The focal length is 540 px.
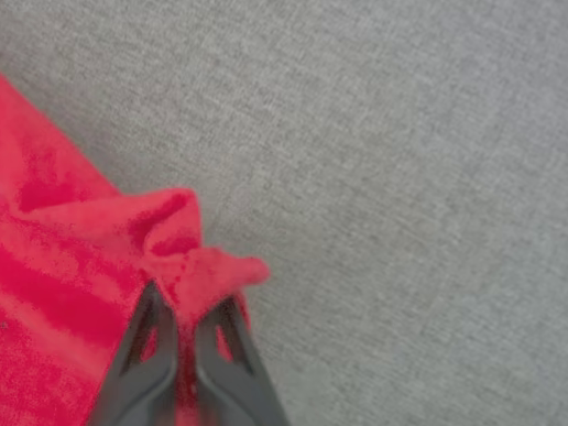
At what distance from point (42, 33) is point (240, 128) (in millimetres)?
74

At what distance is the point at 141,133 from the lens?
17.7 cm

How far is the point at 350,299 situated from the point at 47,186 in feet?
0.341

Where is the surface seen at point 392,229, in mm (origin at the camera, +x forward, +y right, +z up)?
(189, 35, -6)

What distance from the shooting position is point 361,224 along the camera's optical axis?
188 mm

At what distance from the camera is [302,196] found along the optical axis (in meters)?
0.185

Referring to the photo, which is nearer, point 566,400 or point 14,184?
point 14,184

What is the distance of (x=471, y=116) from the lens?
0.666 feet

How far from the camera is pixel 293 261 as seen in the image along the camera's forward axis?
0.593 feet

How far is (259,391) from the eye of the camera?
7.8cm

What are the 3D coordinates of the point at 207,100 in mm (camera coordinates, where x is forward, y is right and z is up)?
(183, -26, 38)

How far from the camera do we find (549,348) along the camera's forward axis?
19.5 centimetres

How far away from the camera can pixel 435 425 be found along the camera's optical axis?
183 millimetres

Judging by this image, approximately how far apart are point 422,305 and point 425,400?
0.102 feet

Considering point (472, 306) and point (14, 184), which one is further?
point (472, 306)

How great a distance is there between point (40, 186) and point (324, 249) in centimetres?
9.4

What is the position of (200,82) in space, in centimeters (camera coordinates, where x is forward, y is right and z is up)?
(18.4, -2.8, 4.4)

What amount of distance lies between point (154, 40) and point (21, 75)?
4.6 cm

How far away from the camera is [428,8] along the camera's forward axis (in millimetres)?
207

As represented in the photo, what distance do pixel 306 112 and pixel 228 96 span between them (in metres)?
0.027

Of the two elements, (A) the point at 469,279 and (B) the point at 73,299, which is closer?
(B) the point at 73,299
